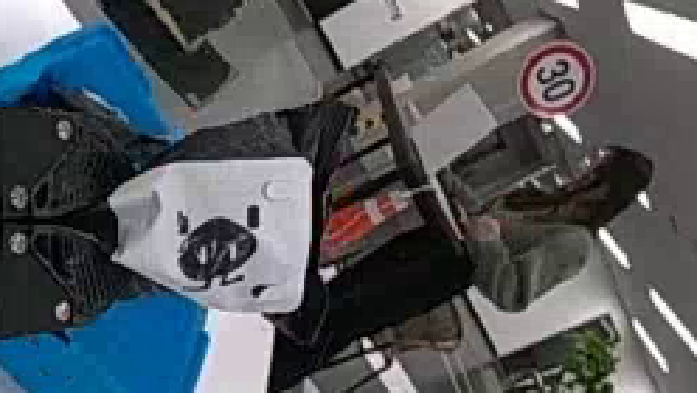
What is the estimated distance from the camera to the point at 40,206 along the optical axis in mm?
141

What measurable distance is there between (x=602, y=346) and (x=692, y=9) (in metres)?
5.182

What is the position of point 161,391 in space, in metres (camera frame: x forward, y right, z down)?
(0.411, -0.129, 0.135)

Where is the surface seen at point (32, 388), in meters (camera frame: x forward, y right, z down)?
(0.369, -0.198, 0.121)

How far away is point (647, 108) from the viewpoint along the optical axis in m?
4.904

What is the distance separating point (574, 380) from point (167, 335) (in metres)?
8.066

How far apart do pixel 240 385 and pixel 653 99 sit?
16.019 feet

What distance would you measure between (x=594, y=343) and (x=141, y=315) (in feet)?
26.774

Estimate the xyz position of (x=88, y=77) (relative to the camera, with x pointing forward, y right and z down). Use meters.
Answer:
(0.534, -0.230, -0.105)

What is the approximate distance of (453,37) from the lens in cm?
717.8

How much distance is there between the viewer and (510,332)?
310.69 inches

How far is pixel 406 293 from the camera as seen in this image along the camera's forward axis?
1.934 metres

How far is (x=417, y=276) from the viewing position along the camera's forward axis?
1.918 metres

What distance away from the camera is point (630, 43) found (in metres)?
4.669

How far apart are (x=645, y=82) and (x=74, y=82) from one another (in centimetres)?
498.1

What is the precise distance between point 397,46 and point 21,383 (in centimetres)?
710.3

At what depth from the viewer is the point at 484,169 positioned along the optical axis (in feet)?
26.283

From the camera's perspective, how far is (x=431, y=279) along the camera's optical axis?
1.924 metres
